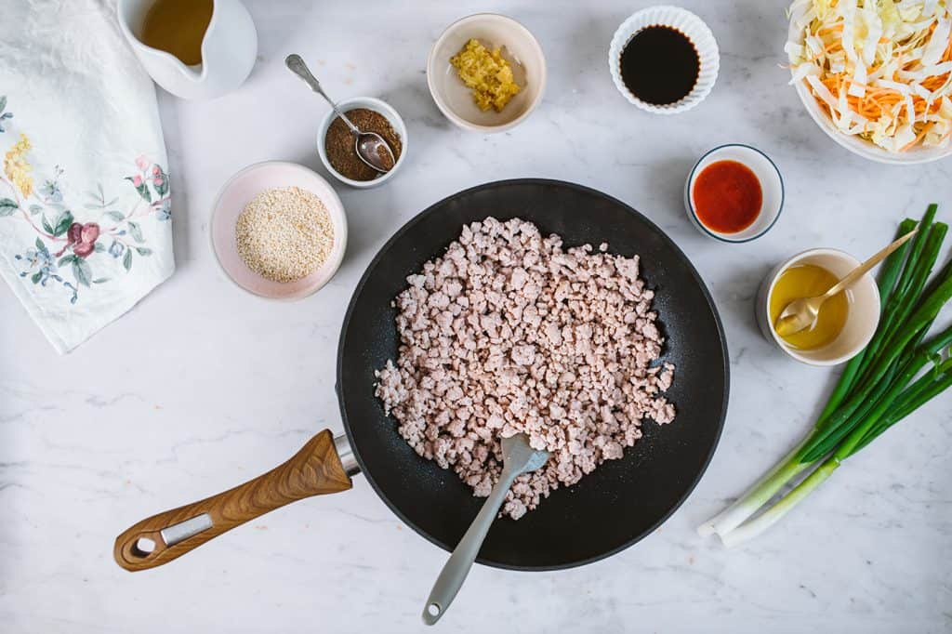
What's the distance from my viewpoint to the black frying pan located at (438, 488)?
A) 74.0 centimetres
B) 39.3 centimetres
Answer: A)
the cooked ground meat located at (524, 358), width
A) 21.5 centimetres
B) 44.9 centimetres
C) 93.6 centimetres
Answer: A)
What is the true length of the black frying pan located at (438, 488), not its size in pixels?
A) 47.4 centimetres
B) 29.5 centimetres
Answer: A)
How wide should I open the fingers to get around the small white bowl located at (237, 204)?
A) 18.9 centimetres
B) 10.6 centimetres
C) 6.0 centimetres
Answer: B)
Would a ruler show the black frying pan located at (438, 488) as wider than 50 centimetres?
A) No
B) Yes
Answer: A)
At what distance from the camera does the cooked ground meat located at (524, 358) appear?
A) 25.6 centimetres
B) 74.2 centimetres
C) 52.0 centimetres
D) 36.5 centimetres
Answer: B)
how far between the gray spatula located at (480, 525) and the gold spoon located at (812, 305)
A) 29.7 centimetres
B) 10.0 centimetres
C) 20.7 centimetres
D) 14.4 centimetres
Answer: A)
